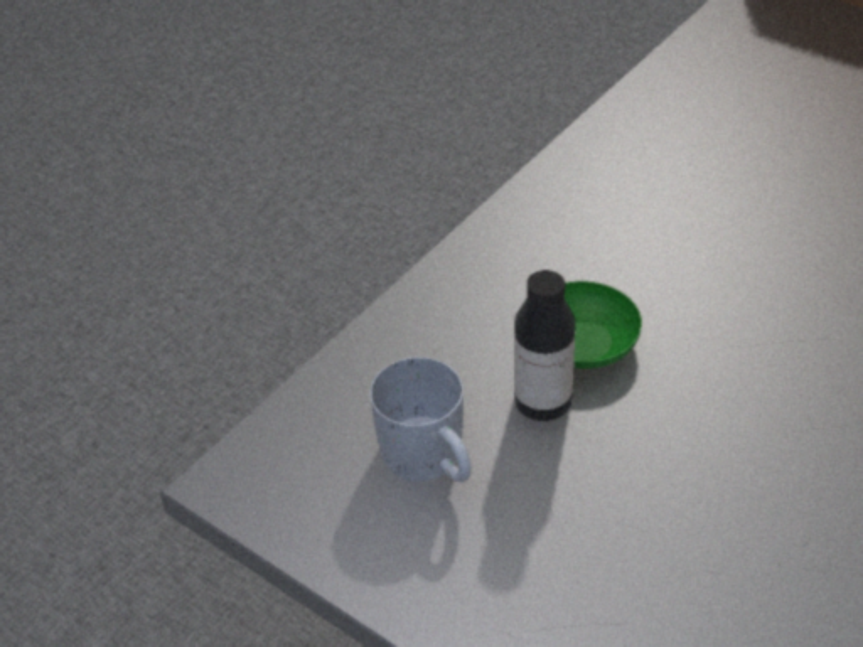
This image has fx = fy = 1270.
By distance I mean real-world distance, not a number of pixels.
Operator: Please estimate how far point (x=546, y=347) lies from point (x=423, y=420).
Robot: roughly 131 millimeters
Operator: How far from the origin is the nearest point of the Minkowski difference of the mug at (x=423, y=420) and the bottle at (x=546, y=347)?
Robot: roughly 55 millimeters
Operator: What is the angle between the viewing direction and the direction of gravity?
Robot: roughly 46°
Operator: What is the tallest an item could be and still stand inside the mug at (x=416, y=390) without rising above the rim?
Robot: roughly 68 millimeters
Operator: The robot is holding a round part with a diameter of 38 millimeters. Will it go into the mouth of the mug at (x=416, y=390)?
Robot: yes
